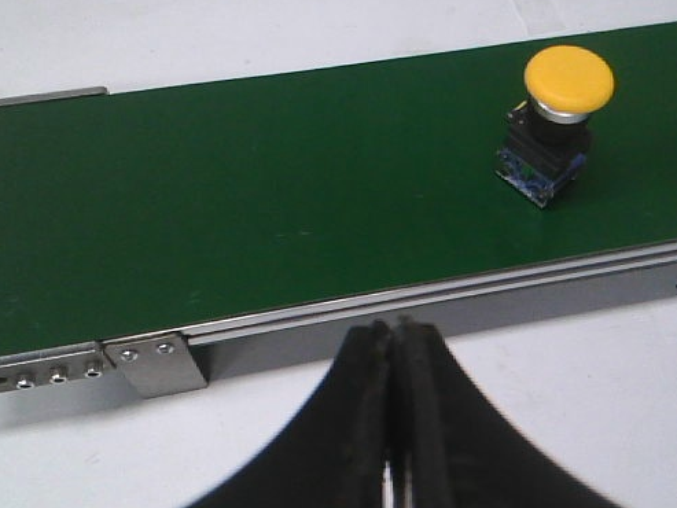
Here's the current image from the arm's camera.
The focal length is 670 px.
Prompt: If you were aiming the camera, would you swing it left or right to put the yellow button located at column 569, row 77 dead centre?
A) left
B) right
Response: B) right

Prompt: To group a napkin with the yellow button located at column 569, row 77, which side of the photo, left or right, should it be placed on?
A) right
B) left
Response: A) right

